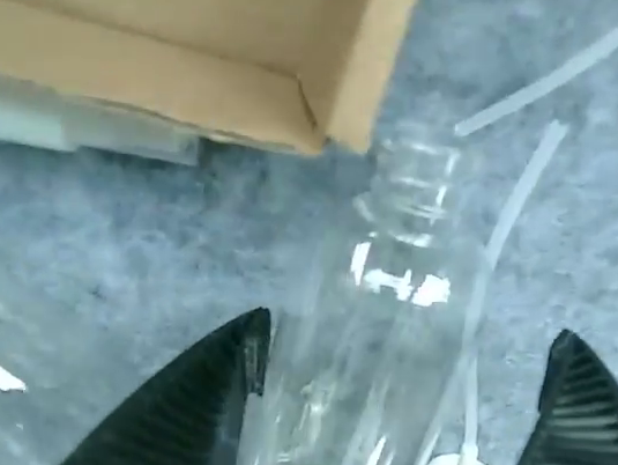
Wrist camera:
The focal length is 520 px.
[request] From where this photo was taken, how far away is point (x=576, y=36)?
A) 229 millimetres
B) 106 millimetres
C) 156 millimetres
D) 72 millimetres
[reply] B
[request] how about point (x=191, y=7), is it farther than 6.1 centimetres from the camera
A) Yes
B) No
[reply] A
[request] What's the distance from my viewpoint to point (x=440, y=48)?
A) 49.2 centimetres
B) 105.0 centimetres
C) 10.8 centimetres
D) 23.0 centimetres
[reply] C
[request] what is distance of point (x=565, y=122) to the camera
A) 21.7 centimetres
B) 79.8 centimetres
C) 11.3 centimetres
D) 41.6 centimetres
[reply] C
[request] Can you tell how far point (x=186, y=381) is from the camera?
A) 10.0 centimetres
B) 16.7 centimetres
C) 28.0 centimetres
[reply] A
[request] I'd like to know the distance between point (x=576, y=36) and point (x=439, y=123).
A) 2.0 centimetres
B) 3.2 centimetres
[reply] B
